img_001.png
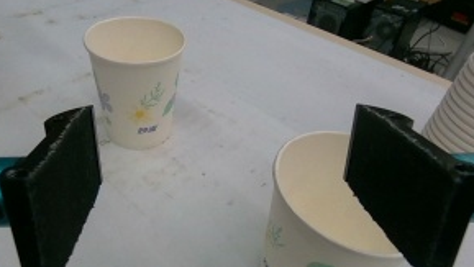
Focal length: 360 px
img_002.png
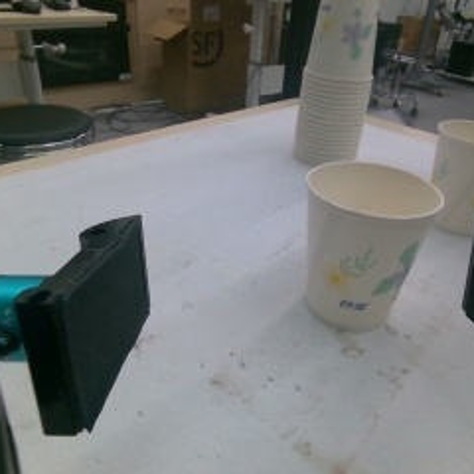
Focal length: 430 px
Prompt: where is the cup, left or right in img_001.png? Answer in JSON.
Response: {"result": "left"}

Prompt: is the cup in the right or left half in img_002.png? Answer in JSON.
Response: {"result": "right"}

